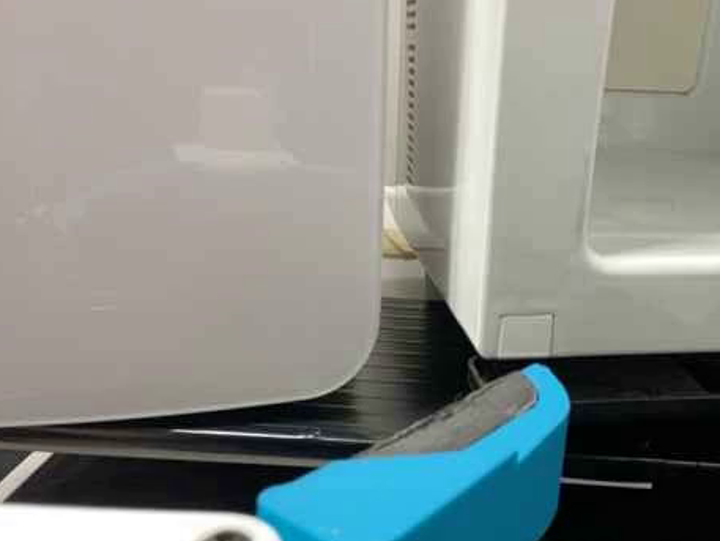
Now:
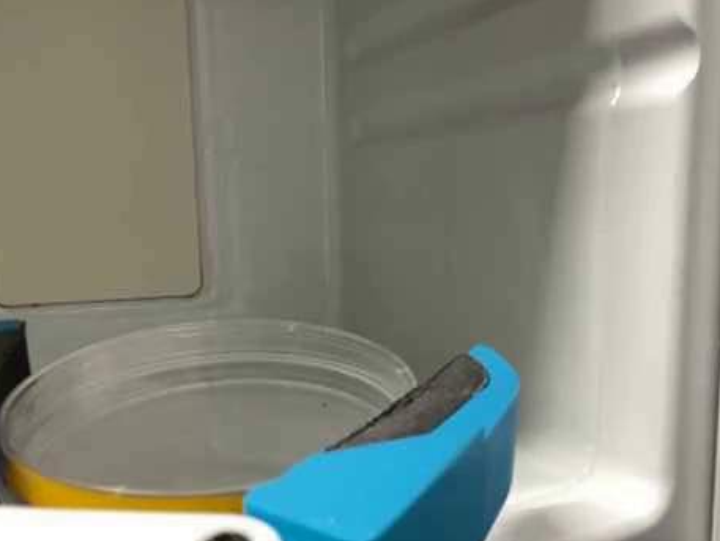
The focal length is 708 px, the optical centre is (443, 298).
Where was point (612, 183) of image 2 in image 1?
out of view
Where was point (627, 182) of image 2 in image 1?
out of view
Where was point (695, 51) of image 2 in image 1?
out of view
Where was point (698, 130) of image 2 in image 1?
out of view
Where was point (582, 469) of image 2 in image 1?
out of view
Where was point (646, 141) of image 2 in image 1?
out of view
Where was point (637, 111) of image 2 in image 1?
out of view
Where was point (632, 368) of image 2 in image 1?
out of view
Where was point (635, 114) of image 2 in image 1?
out of view
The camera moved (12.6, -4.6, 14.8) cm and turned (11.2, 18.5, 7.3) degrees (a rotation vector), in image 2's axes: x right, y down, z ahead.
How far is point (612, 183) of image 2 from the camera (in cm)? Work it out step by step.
Match in image 1: out of view, so can't triangulate
Depth ≈ 23.5 cm
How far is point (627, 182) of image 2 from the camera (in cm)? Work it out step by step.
Match in image 1: out of view, so can't triangulate
Depth ≈ 22.8 cm
